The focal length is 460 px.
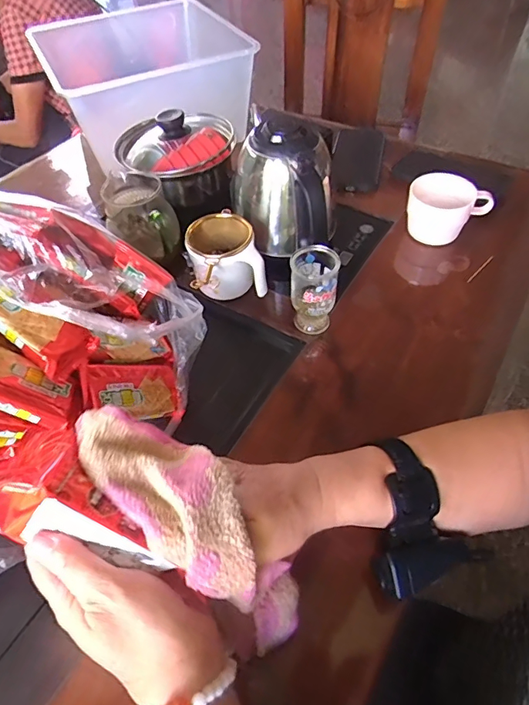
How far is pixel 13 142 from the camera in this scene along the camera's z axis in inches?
53.15

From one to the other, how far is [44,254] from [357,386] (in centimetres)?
32.1

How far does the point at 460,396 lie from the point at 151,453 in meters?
0.324

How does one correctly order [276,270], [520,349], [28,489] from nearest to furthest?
[28,489], [276,270], [520,349]

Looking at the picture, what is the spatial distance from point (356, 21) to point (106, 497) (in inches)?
61.66

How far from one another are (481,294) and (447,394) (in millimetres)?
155

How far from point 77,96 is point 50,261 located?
0.348 m

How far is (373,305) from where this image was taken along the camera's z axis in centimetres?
54.0

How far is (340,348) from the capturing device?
1.644ft

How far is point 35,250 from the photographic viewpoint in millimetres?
396

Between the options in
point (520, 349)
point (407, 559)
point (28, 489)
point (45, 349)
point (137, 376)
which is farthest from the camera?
point (520, 349)

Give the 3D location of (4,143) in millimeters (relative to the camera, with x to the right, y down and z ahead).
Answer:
(-773, -619, 1360)

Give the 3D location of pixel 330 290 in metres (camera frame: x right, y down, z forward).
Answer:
(0.068, -0.064, 0.473)

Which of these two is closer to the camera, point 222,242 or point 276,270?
point 222,242

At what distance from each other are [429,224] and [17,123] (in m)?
1.274

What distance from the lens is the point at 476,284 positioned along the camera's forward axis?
0.563m

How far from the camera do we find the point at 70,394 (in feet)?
1.232

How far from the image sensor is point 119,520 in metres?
0.273

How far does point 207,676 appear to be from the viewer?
252 millimetres

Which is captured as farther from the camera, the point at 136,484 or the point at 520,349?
the point at 520,349

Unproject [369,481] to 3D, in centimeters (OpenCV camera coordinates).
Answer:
(7.5, 9.2, 32.8)

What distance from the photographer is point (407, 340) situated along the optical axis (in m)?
0.512

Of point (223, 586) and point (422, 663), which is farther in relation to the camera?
point (422, 663)
